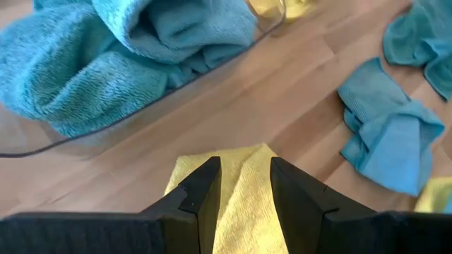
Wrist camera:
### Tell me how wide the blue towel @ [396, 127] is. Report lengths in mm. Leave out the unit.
172

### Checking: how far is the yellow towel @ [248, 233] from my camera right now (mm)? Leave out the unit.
228

